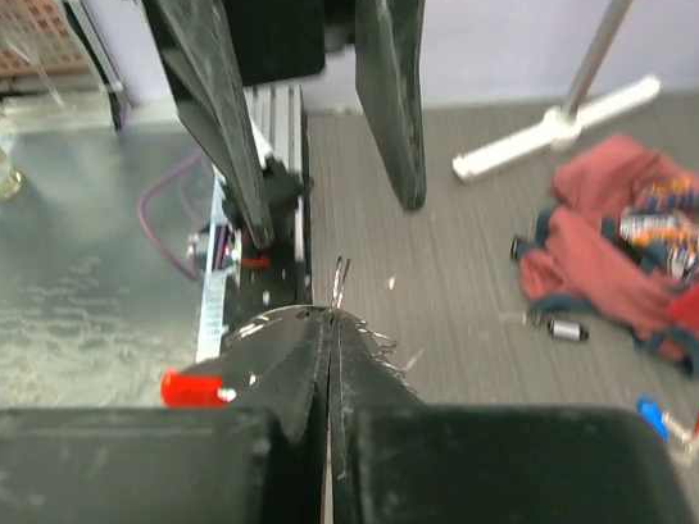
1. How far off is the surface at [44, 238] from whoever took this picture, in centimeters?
68 centimeters
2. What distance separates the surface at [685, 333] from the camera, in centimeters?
52 centimeters
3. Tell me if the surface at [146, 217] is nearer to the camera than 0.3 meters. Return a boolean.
false
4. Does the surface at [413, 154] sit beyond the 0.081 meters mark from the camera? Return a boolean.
true
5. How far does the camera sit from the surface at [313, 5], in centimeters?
18 centimeters
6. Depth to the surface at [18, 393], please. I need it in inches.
22 inches
